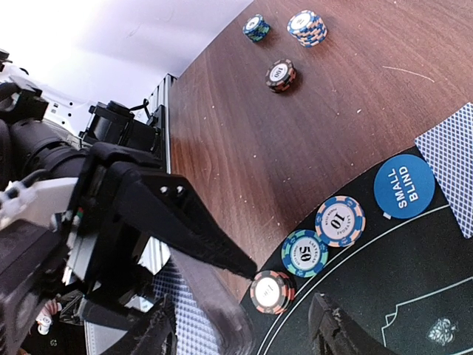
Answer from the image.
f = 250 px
sensor-to-teal poker chip @ (304, 254) distance: 19.7 centimetres
TCP to the round blue button along tool axis: 8.1 centimetres
vertical error from the gripper's centerline to the round blue button, wrist view: 1.9 centimetres up
the teal poker chip @ (304, 254) horizontal side vs hand: right
the round blue button left-right offset relative to the gripper: 11.9 centimetres to the right
